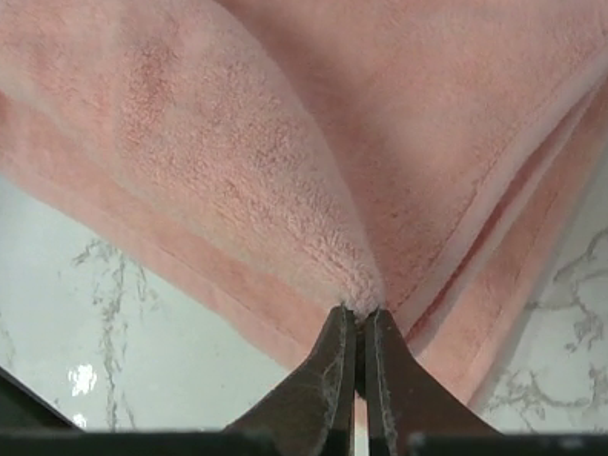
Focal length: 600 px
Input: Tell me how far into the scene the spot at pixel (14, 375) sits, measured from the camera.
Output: Roughly 40.9 cm from the viewpoint.
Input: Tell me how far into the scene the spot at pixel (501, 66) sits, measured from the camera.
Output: Roughly 20.7 cm from the viewpoint.
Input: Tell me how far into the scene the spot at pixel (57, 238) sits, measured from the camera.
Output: Roughly 38.4 cm from the viewpoint.
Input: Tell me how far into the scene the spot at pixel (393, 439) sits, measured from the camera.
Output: Roughly 7.1 cm from the viewpoint.
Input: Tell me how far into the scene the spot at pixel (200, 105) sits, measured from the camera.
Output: Roughly 21.0 cm from the viewpoint.
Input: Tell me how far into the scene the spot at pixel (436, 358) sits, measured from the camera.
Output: Roughly 23.8 cm from the viewpoint.
